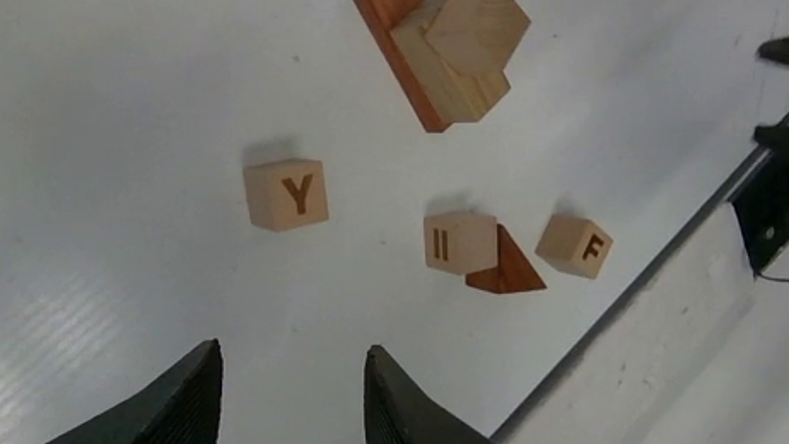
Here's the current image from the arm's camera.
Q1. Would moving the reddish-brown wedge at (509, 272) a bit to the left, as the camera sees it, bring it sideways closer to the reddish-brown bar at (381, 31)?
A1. yes

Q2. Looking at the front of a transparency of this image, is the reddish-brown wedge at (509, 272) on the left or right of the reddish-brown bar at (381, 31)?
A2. right

